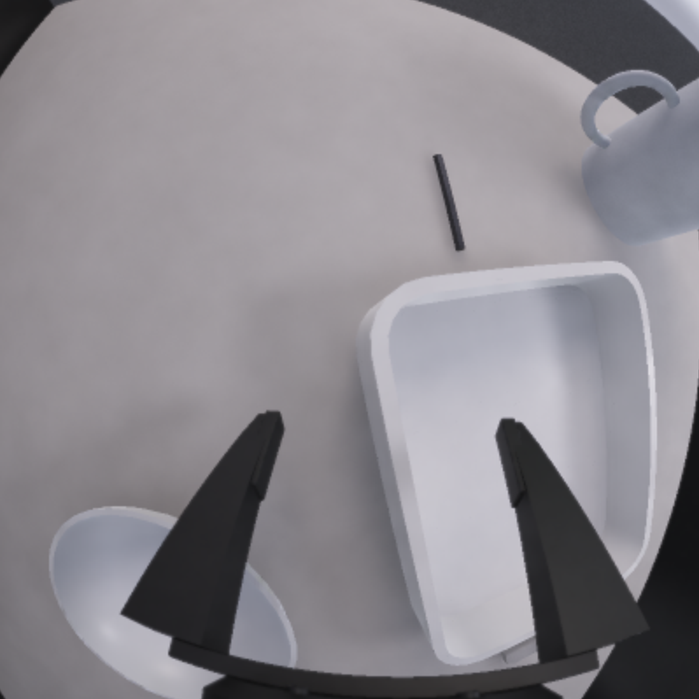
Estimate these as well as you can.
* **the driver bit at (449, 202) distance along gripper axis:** 10.1 cm
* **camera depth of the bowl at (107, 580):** 12.2 cm
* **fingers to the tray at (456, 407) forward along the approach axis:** 3.9 cm
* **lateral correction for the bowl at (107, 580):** left: 16.3 cm
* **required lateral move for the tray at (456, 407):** right
